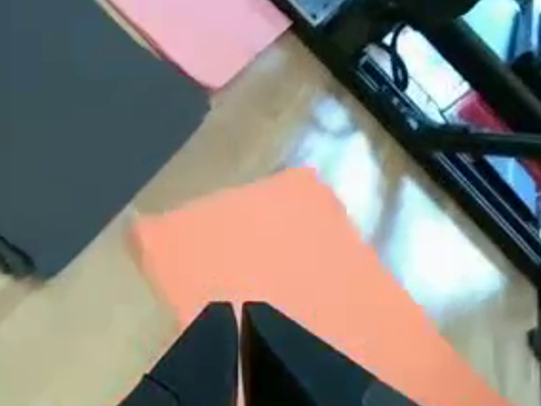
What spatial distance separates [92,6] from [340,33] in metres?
0.322

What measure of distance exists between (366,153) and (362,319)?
0.227 meters

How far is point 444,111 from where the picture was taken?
859mm

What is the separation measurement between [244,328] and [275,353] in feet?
0.043

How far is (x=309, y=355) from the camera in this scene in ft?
0.273

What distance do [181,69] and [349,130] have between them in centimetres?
22.2

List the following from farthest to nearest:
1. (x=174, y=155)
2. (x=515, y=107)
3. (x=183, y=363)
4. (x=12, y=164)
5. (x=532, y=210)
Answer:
(x=515, y=107) > (x=532, y=210) > (x=174, y=155) > (x=12, y=164) > (x=183, y=363)

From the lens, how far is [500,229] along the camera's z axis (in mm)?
759

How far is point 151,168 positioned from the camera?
0.413m

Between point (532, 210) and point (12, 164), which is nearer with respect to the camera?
point (12, 164)

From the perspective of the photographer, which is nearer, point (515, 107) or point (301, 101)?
point (301, 101)

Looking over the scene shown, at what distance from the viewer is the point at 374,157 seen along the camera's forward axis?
2.193 feet

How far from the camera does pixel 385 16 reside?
68.8cm

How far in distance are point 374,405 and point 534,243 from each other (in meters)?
0.783

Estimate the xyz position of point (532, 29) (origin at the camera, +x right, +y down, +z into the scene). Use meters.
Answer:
(0.495, -0.332, 1.294)

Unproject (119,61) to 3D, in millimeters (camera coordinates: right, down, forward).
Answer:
(-113, -106, 453)

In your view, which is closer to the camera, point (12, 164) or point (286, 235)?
point (12, 164)

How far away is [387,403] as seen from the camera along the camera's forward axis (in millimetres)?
70

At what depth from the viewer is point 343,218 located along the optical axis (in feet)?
1.807

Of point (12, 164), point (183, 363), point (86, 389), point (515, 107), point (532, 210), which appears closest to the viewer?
point (183, 363)

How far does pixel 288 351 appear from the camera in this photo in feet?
0.274

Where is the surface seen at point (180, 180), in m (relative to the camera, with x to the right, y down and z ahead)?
(-0.064, -0.016, 0.426)

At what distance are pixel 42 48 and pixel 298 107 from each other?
27.9 cm
